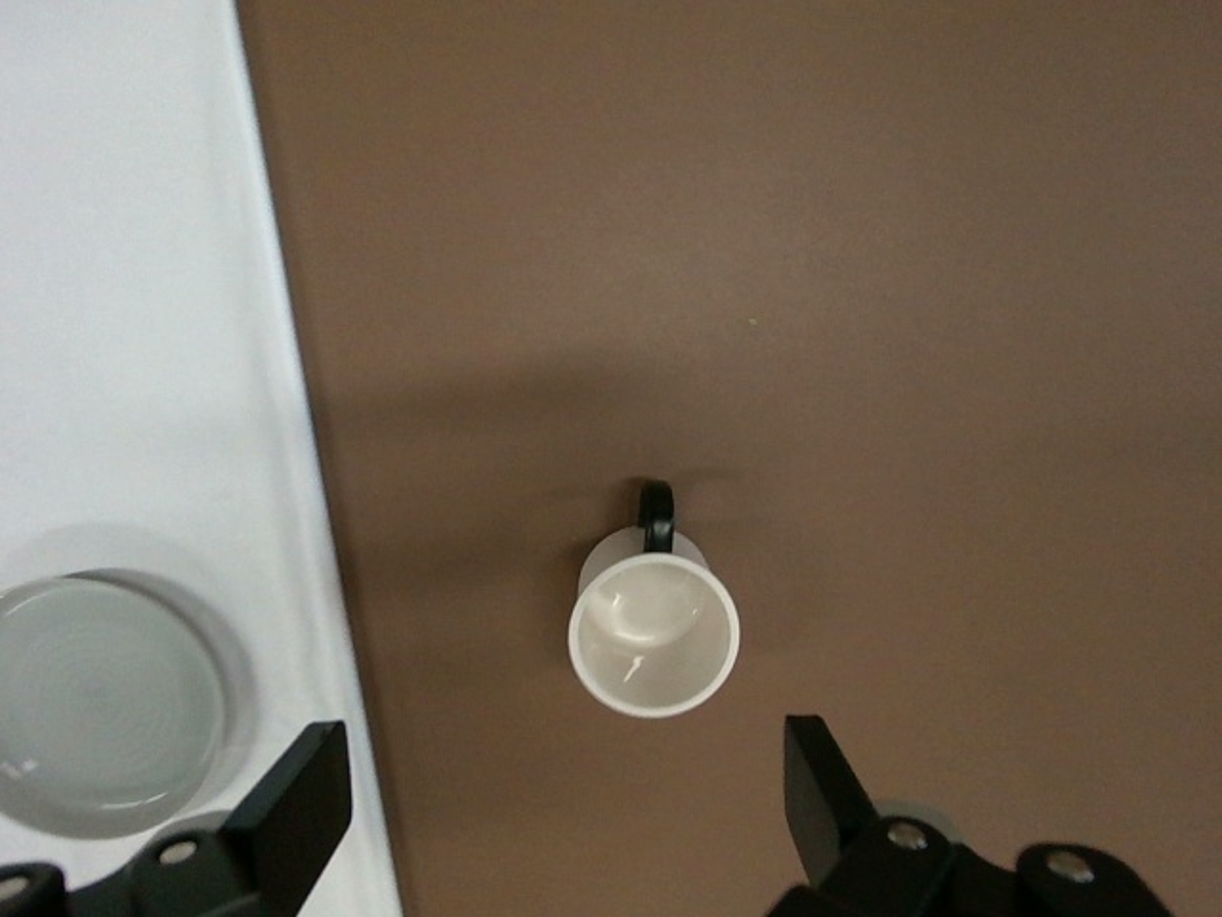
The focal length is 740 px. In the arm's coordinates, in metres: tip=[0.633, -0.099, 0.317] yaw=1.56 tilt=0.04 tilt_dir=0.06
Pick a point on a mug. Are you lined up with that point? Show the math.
Mug: at (655, 619)
Where the gripper would land: (592, 476)
Error right in the picture: about 0.041 m
Error up in the picture: about -0.098 m
Picture right, in the arm's axes = (cos(yaw), sin(yaw)) = (cos(1.56), sin(1.56)) = (0.011, 1.000)
Picture up, in the arm's axes = (-sin(yaw), cos(yaw)) = (-1.000, 0.011)
Move = error right * picture right + error up * picture up = 0.041 * (0.011, 1.000) + (-0.098) * (-1.000, 0.011) = (0.098, 0.040) m
Target = tip + move = (0.633, -0.099) + (0.098, 0.040) = (0.731, -0.059) m
Distance to move = sqrt(0.098^2 + 0.040^2) = 0.106 m
Lined up (within 0.02 m)? 0.106 >= 0.02, so no
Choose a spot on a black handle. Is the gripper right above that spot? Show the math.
Black handle: at (655, 516)
Where the gripper would land: (592, 476)
Error right in the picture: about 0.038 m
Error up in the picture: about -0.017 m
Picture right, in the arm's axes = (cos(yaw), sin(yaw)) = (cos(1.56), sin(1.56)) = (0.011, 1.000)
Picture up, in the arm's axes = (-sin(yaw), cos(yaw)) = (-1.000, 0.011)
Move = error right * picture right + error up * picture up = 0.038 * (0.011, 1.000) + (-0.017) * (-1.000, 0.011) = (0.017, 0.038) m
Target = tip + move = (0.633, -0.099) + (0.017, 0.038) = (0.650, -0.061) m
Distance to move = sqrt(0.017^2 + 0.038^2) = 0.042 m
Lined up (within 0.02 m)? 0.042 >= 0.02, so no
